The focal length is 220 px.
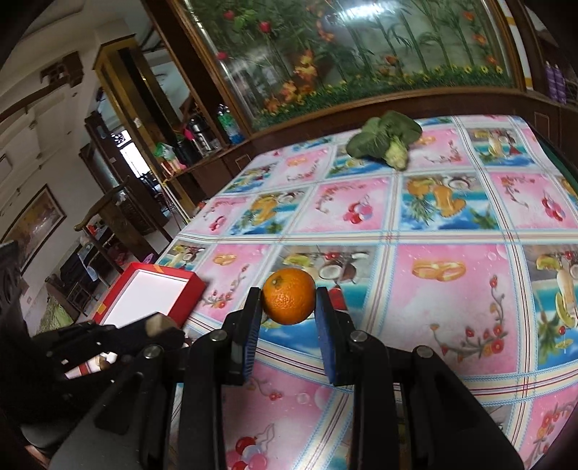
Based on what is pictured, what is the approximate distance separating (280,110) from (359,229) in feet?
4.178

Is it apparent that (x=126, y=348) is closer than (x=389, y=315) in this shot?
Yes

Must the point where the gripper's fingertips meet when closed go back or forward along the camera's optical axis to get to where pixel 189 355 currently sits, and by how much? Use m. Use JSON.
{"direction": "back", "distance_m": 0.065}

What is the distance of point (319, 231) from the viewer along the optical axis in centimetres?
28.6

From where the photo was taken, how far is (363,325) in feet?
0.547

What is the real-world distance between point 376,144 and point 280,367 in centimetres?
33.9

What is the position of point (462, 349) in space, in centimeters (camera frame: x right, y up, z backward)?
(12.9, -8.1, -10.8)

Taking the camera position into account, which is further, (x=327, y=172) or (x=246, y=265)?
(x=327, y=172)

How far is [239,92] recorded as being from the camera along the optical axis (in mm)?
1261

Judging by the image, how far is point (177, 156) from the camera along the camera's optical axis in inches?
60.57

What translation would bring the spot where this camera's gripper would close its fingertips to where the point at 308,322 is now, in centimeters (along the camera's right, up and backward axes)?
(1.9, -4.0, -6.4)

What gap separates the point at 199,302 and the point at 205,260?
9.7 cm

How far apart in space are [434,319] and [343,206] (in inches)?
7.96

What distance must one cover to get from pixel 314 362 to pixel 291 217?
0.744 ft

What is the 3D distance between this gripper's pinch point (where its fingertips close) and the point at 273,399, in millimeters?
96

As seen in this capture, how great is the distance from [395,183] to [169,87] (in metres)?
5.288

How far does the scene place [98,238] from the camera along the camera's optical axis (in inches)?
104.88

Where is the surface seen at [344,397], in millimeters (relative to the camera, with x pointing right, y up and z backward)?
(42, -115, -127)

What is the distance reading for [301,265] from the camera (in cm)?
25.2

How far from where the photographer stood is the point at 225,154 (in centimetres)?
144.3

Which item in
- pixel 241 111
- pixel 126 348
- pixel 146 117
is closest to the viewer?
pixel 126 348

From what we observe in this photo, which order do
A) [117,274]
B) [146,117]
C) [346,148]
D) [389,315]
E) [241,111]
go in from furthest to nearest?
1. [117,274]
2. [146,117]
3. [241,111]
4. [346,148]
5. [389,315]

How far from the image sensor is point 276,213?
37.3cm

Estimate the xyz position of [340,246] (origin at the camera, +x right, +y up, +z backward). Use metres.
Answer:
(0.062, -0.009, -0.248)

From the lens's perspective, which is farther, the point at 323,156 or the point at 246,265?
the point at 323,156

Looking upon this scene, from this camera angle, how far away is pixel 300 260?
260 mm

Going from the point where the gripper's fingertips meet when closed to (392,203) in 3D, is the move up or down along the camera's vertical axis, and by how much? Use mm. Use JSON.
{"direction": "up", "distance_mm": 82}
